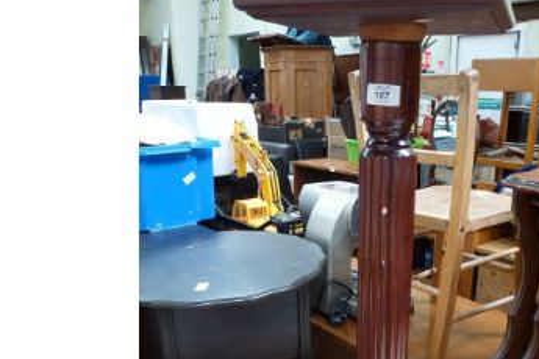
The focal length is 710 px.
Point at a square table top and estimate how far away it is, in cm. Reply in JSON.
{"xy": [383, 3], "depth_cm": 96.1}
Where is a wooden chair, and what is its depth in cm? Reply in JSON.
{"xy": [449, 208], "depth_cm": 199.8}
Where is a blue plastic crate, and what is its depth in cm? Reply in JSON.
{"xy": [175, 184], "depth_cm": 207.4}
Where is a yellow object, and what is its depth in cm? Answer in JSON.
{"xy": [263, 175], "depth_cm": 225.8}
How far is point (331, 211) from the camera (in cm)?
205.9
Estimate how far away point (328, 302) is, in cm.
215.2
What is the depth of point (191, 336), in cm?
164.5
